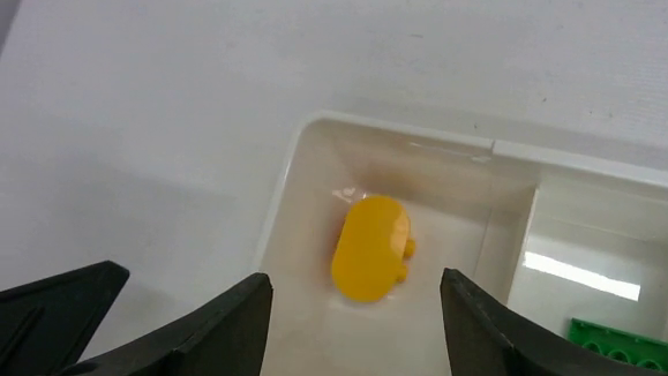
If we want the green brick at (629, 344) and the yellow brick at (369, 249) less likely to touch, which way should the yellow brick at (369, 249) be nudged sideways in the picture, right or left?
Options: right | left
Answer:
left
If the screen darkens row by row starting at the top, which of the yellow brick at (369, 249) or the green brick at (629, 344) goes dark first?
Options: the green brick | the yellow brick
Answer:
the yellow brick
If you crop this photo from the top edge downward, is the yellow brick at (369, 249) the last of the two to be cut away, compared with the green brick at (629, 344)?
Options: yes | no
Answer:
no
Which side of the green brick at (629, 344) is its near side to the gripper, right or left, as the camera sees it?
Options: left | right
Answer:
left
